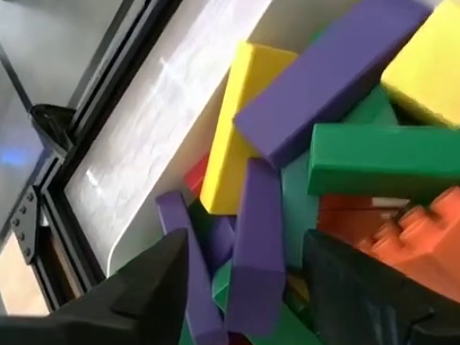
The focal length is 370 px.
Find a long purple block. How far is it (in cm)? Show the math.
Position in the image: (326, 83)
Edges: (311, 45), (361, 99)
Apparent size = sqrt((361 - 311)^2 + (99 - 45)^2) = 74 px
True size ≈ 2.8 cm
Depth = focal length * true size / apparent size = 370 * 2.8 / 74 = 14.0 cm
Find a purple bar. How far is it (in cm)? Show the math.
Position in the image: (258, 258)
Edges: (236, 244), (283, 250)
Apparent size = sqrt((283 - 236)^2 + (250 - 244)^2) = 47 px
True size ≈ 1.5 cm
Depth = focal length * true size / apparent size = 370 * 1.5 / 47 = 11.8 cm
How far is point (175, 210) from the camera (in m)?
0.182
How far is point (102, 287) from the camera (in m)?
0.070
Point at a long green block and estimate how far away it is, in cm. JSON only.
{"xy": [398, 162], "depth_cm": 10.6}
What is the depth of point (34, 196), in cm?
37.8
